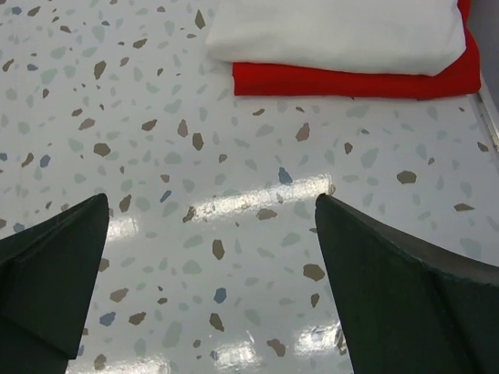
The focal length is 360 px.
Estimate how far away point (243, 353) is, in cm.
35.0
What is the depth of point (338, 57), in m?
0.350
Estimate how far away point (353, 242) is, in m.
0.109
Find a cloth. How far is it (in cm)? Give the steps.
Pixel: (359, 4)
Edge pixels: (219, 5), (455, 5)
Apparent span = 455 - 219 = 236 px
Actual span ≈ 22.9 cm
Distance = focal length · actual span / apparent span = 360 · 22.9 / 236 = 34.9 cm
